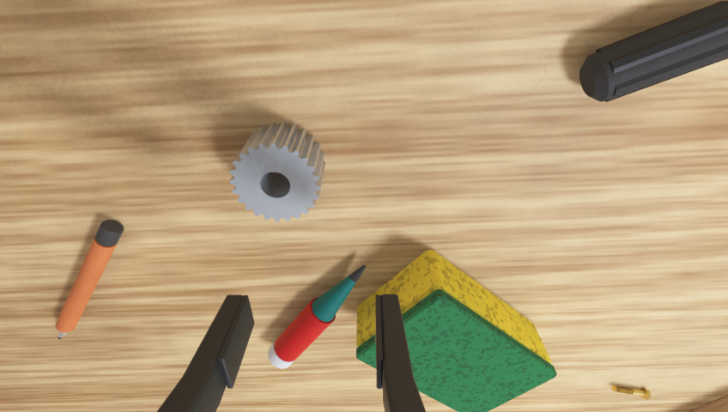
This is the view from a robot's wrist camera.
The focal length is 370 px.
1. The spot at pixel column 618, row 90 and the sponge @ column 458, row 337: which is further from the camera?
the sponge @ column 458, row 337
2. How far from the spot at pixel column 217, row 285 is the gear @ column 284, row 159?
10.4 cm
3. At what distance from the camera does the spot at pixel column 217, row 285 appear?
20.5 cm
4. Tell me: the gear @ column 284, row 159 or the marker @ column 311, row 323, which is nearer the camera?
the gear
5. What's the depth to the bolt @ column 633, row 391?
25.3 cm
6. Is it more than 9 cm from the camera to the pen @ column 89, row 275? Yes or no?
yes
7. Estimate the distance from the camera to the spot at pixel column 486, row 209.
17.7 cm
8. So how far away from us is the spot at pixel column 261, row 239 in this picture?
18.8 cm
